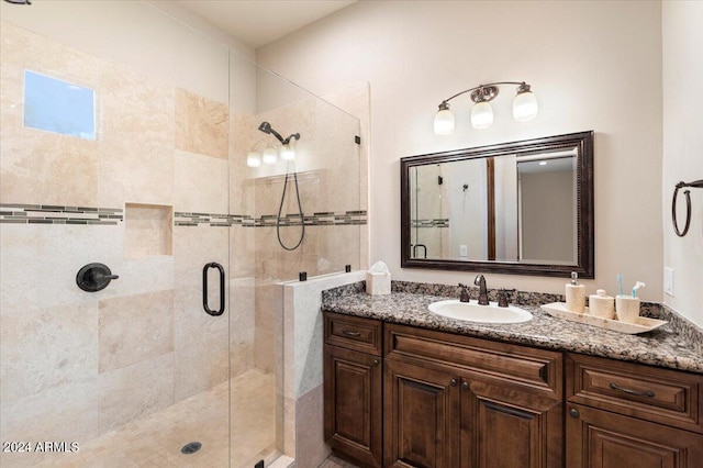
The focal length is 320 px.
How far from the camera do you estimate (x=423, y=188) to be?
2.27 metres

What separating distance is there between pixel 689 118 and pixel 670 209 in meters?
0.43

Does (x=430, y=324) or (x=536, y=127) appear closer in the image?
(x=430, y=324)

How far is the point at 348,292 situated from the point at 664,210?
1.74 metres

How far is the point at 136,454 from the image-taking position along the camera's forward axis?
1880 millimetres

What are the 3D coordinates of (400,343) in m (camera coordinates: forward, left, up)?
(1.69, -0.25, -0.57)

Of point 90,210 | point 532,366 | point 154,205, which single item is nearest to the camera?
point 532,366

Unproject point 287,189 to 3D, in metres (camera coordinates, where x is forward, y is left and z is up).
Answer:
(2.17, 0.43, 0.30)

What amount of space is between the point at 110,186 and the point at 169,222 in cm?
45

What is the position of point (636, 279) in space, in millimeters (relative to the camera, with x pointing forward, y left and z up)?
(1643, -1443, -231)

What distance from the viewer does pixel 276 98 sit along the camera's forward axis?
2309 mm

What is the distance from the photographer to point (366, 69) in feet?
8.29

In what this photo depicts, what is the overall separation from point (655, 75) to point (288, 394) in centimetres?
251

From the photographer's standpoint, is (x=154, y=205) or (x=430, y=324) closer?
(x=430, y=324)

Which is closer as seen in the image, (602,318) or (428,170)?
(602,318)

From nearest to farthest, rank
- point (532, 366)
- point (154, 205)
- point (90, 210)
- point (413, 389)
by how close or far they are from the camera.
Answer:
point (532, 366) → point (413, 389) → point (90, 210) → point (154, 205)

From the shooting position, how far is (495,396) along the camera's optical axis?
1.41 meters

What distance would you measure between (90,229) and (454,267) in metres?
2.28

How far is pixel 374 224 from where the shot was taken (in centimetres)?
250

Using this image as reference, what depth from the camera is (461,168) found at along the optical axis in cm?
213

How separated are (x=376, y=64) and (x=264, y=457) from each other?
2.71 meters

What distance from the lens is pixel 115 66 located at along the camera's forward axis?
2.11 metres

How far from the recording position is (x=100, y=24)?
2076mm
